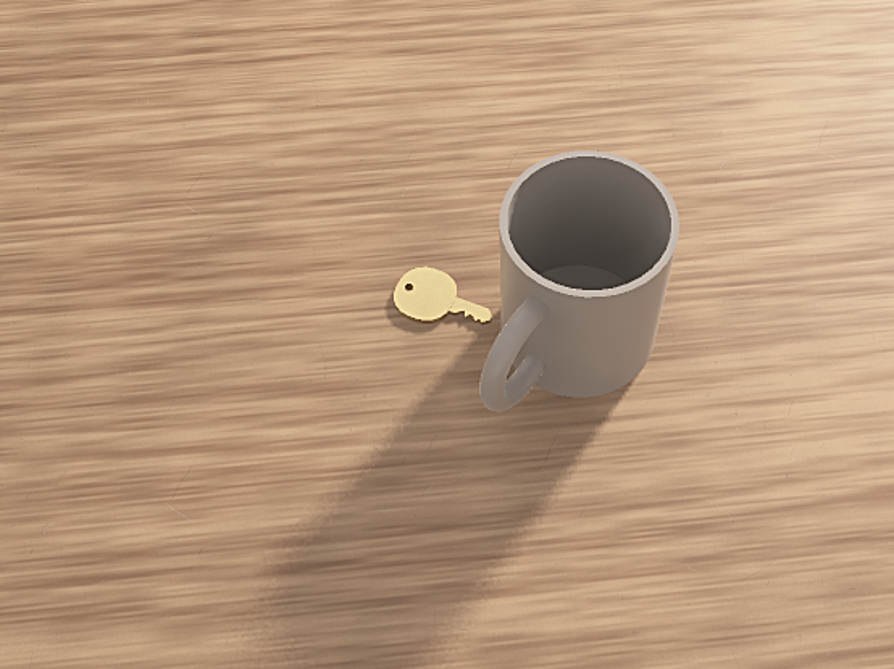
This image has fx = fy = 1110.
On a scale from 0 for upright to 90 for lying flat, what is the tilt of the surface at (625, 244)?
0°
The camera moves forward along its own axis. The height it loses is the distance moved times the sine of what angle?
60°
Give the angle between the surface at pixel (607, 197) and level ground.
90°
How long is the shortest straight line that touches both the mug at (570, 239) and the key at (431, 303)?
0.4 cm
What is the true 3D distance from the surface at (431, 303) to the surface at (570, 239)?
6.9 cm
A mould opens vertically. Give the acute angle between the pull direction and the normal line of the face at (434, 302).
0°
